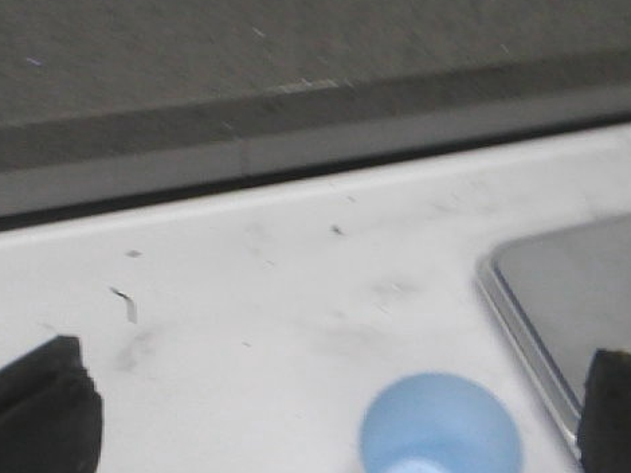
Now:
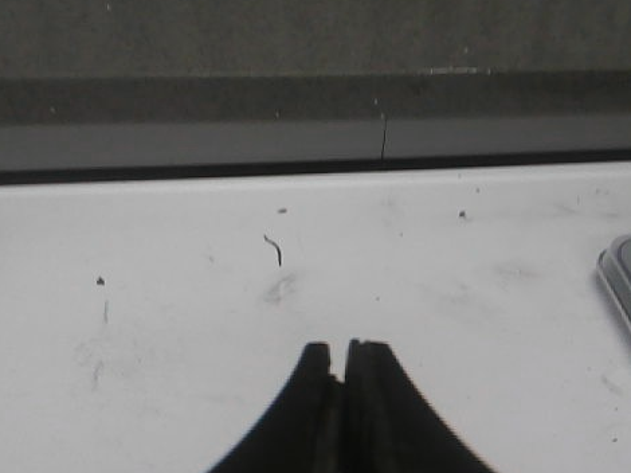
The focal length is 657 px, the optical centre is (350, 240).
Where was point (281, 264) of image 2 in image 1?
[134, 319]
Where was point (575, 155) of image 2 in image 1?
[447, 143]
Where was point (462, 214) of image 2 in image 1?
[335, 229]
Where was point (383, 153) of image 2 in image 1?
[244, 172]
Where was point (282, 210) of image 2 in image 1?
[133, 253]
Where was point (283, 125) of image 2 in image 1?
[121, 156]
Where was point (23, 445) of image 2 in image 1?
out of view
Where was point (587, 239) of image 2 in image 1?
[465, 241]
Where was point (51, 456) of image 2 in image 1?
out of view
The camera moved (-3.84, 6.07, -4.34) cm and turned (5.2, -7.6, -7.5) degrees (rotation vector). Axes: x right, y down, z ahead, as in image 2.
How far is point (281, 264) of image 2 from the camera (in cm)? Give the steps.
In image 1: (134, 319)
Lens distortion: small
Without the rotation = (134, 319) rotated by (-5.2, 7.6, 7.5) degrees = (213, 354)
Shift in y = 354 - 264 = 90 px
Pixels from centre = 354 - 240 = 114 px
Depth = (focal length * move down - pixels from centre * move ahead) / shift = (657 * 6.07 - 114 * (-4.34)) / 90 = (3987.99 - (-494.76)) / 90 = 4482.75 / 90 = 49.8 cm
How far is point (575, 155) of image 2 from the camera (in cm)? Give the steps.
In image 1: (447, 143)
Lens distortion: small
Without the rotation = (447, 143) rotated by (-5.2, 7.6, 7.5) degrees = (545, 221)
Shift in y = 221 - 155 = 66 px
Pixels from centre = 221 - 240 = -19 px
Depth = (focal length * move down - pixels from centre * move ahead) / shift = (657 * 6.07 - (-19) * (-4.34)) / 66 = (3987.99 - 82.46) / 66 = 3905.53 / 66 = 59.2 cm
